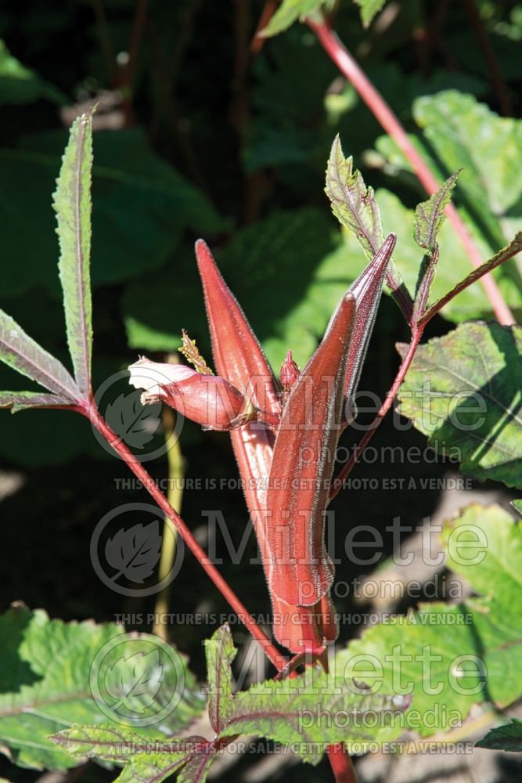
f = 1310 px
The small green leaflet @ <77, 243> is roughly 1.2 centimeters across.
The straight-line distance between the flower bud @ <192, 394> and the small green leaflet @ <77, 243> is 10.0 centimeters.
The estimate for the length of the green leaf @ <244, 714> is 13.6 centimeters.
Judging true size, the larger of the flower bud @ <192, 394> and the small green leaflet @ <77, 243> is the small green leaflet.
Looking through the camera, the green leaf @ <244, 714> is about 50.7 centimeters away.
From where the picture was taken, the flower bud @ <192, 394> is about 48.7 centimeters away.
